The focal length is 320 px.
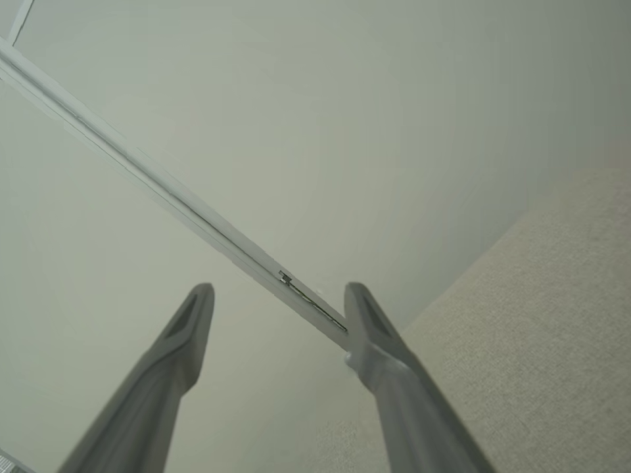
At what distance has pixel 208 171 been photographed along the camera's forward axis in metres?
0.68

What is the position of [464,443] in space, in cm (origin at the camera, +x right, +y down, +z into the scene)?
(2.6, 3.7, 5.8)

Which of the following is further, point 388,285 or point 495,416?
point 388,285

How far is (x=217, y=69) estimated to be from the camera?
0.64 meters

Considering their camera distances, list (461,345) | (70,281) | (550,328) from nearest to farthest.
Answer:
(550,328) < (461,345) < (70,281)

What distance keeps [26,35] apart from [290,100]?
1.807 feet

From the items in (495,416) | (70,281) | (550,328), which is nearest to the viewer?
(495,416)

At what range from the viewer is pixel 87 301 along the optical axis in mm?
727

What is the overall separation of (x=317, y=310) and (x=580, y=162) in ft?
1.99

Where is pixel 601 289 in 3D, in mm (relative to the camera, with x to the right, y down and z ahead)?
(218, 41, 267)

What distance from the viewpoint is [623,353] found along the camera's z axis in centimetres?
21.8

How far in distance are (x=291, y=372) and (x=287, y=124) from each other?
57.6cm

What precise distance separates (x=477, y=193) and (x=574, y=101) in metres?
0.23

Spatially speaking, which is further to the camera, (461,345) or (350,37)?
(350,37)

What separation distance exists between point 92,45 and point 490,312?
2.655 feet

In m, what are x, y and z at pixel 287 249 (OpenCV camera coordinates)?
(-0.063, 0.030, 0.722)

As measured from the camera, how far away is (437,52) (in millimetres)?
652

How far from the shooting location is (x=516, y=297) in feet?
1.08

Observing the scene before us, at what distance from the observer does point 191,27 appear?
2.018ft

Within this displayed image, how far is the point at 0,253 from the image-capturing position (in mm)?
694

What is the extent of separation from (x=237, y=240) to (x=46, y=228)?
0.46 meters

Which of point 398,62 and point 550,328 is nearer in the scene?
point 550,328

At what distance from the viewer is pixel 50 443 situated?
2.651 feet
